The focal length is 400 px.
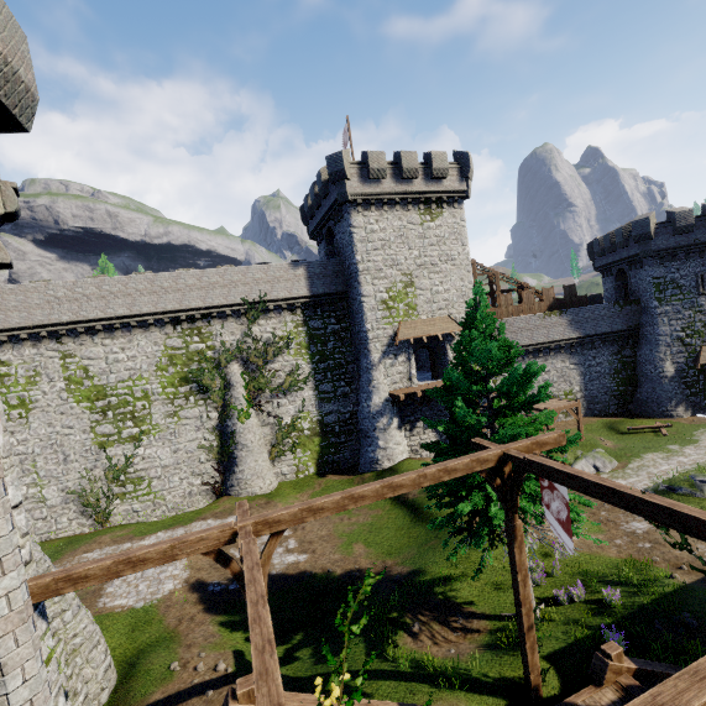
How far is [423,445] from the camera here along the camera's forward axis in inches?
553

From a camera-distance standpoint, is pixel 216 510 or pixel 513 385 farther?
pixel 216 510

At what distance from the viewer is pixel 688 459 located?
971 inches

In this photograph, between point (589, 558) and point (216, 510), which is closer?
point (589, 558)

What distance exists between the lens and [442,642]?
12.5m

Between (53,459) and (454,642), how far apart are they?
25916 mm

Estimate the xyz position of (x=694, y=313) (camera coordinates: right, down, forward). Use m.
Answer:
(28.62, -3.32, 32.35)

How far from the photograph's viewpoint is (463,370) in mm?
12832

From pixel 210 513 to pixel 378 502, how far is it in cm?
1078

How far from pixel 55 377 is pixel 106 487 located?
7.82m

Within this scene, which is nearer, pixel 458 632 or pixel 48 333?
pixel 458 632

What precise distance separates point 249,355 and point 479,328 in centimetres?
1987

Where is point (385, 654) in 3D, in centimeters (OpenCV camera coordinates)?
(99, 915, 1182)

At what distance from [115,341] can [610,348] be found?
40.0 meters

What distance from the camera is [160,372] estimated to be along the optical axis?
1079 inches

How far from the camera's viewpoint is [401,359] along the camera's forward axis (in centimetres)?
2965

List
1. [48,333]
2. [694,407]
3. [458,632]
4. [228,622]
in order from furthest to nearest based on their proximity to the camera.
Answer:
[694,407], [48,333], [228,622], [458,632]

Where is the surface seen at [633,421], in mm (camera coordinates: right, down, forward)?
(24102, 5824, 33115)

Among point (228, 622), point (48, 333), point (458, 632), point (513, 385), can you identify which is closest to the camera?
point (513, 385)

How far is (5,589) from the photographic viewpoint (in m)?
5.21

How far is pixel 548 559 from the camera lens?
52.5ft

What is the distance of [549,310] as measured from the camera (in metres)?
35.0

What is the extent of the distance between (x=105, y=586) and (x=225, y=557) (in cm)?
1625
